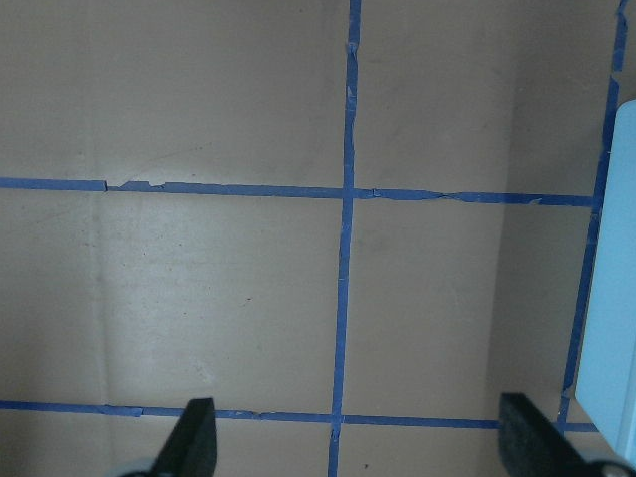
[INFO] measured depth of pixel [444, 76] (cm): 42
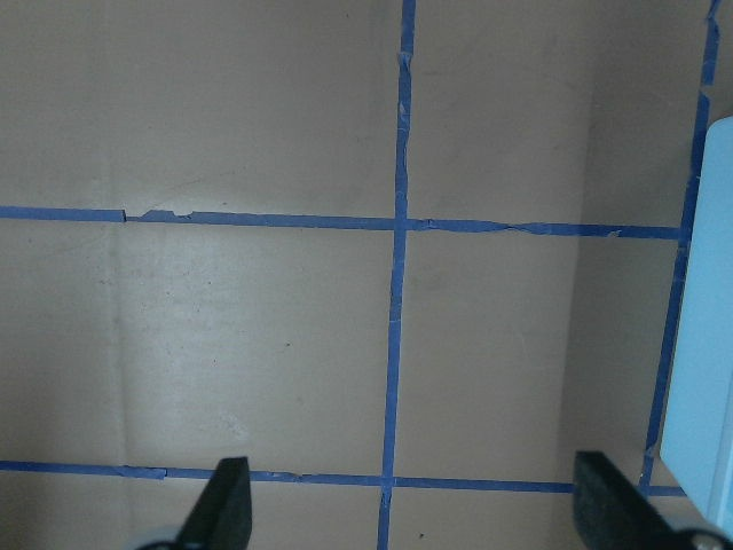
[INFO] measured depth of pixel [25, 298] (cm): 47
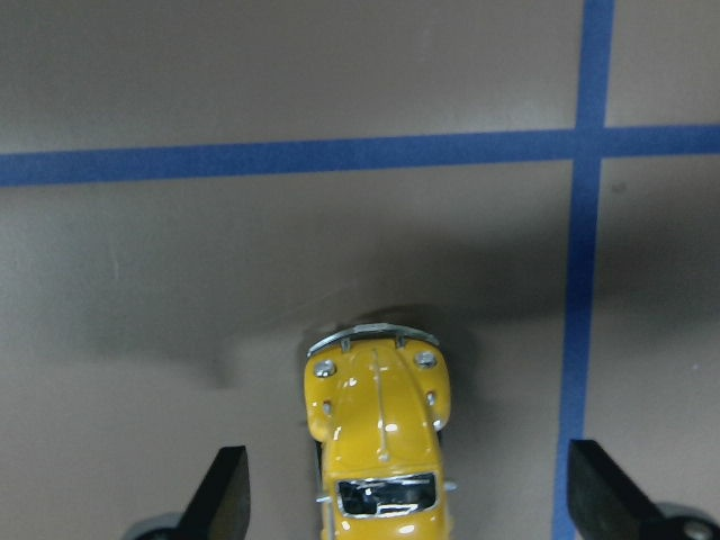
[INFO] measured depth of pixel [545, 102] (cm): 17
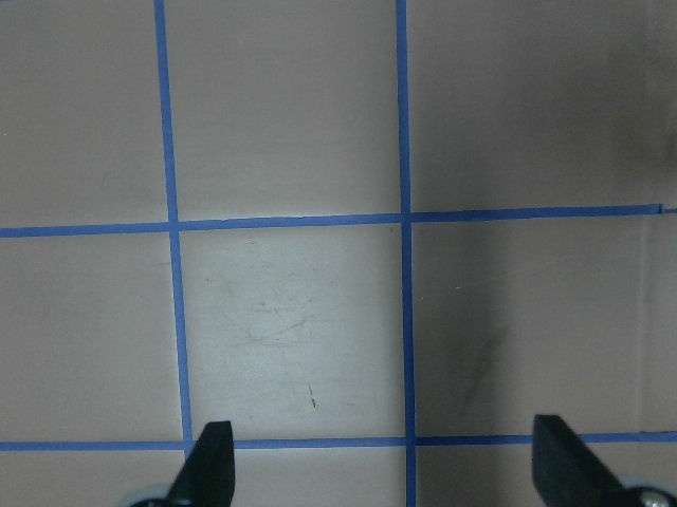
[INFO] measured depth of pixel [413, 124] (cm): 49
